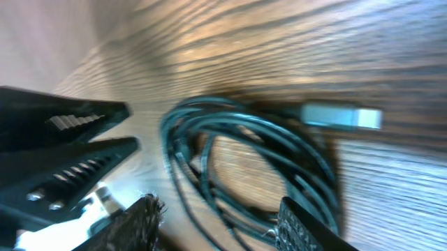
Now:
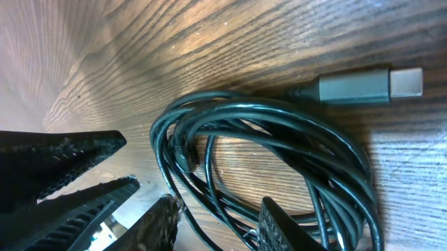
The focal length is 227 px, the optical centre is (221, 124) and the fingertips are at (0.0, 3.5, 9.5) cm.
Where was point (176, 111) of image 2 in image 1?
[186, 108]
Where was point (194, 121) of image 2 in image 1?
[200, 120]
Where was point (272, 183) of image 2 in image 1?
[259, 181]
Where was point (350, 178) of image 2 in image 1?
[320, 186]
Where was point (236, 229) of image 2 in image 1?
[222, 217]
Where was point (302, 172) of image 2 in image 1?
[283, 175]
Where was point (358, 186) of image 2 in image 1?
[325, 194]
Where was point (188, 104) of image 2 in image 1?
[197, 105]
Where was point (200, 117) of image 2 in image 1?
[206, 117]
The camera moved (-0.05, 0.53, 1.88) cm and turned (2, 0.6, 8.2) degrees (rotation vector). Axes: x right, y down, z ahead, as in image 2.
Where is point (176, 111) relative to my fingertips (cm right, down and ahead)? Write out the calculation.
Same point in image 1: (186, 108)
Lens distortion: small
Corrected for the turn = (186, 108) rotated by (-2, -0.6, -8.2) degrees = (182, 121)
Disparity in y = 121 - 111 = 10 px
Pixels from centre = 121 - 124 = -3 px
Depth = (focal length × move down - pixels from centre × move ahead) / disparity = (227 × 0.53 - (-3) × 1.88) / 10 = (120.31 - (-5.64)) / 10 = 125.95 / 10 = 12.6 cm
Right of the camera = (x - centre x) × depth / focal length = (176 - 221) × 12.6 / 227 = -2.5 cm
Down from the camera = (y - centre y) × depth / focal length = (111 - 124) × 12.6 / 227 = -0.7 cm
Offset = (right, down, depth) - fingertips = (-2.5, -0.7, 12.6) - (0.0, 3.5, 9.5) = (-2.5, -4.2, 3.1) cm
Between the fingers? no
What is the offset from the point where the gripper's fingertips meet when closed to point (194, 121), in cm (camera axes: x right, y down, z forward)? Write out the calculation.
Same point in image 1: (200, 120)
Lens distortion: small
Corrected for the turn = (200, 120) rotated by (-2, -0.6, -8.2) degrees = (198, 131)
Disparity in y = 131 - 121 = 10 px
Pixels from centre = 131 - 124 = 7 px
Depth = (focal length × move down - pixels from centre × move ahead) / disparity = (227 × 0.53 - 7 × 1.88) / 10 = (120.31 - 13.16) / 10 = 107.15 / 10 = 10.7 cm
Right of the camera = (x - centre x) × depth / focal length = (194 - 221) × 10.7 / 227 = -1.3 cm
Down from the camera = (y - centre y) × depth / focal length = (121 - 124) × 10.7 / 227 = -0.1 cm
Offset = (right, down, depth) - fingertips = (-1.3, -0.1, 10.7) - (0.0, 3.5, 9.5) = (-1.3, -3.6, 1.2) cm
Between the fingers? no
